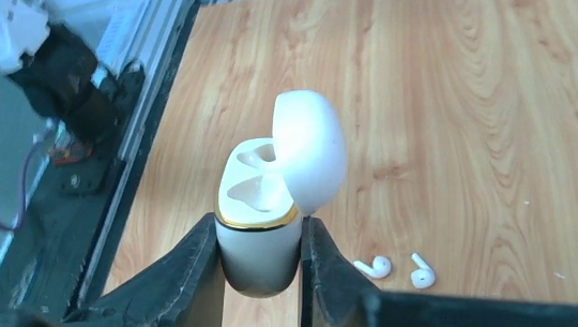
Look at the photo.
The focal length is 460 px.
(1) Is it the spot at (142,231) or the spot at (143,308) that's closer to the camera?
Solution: spot at (143,308)
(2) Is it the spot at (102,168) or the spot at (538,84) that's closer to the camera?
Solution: spot at (538,84)
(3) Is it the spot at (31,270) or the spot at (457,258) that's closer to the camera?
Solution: spot at (457,258)
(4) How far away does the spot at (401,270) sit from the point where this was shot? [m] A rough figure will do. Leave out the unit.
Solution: 0.38
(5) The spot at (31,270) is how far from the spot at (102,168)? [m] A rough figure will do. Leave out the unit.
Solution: 0.14
